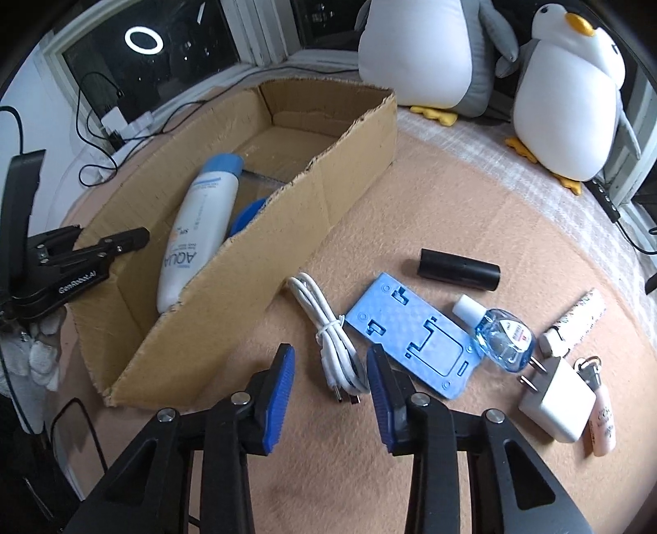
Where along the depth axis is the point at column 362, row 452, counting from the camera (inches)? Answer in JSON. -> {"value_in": 4.4}
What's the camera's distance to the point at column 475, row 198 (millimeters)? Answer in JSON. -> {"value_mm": 170}
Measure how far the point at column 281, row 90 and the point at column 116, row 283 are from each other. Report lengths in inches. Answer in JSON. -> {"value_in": 10.0}
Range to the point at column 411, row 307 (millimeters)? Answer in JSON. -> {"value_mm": 135}
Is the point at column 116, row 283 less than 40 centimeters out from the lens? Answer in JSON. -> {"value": true}
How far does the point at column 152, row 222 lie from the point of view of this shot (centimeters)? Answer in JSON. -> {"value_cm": 19.6}
